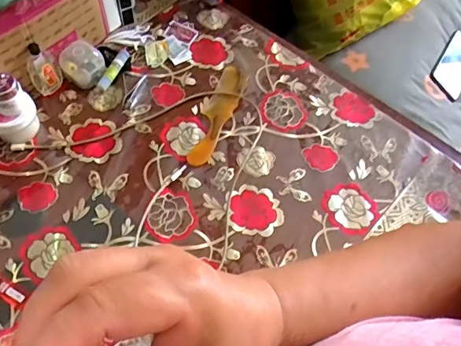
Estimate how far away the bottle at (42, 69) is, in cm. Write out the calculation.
Edge pixels: (29, 43), (54, 93)
True size ≈ 8.2 cm
Size in the image = √((54 - 29)² + (93 - 43)²) = 56 px
Focal length ≈ 440 px
Distance from the camera = focal length · true size / size in the image = 440 · 8.2 / 56 = 64.4 cm
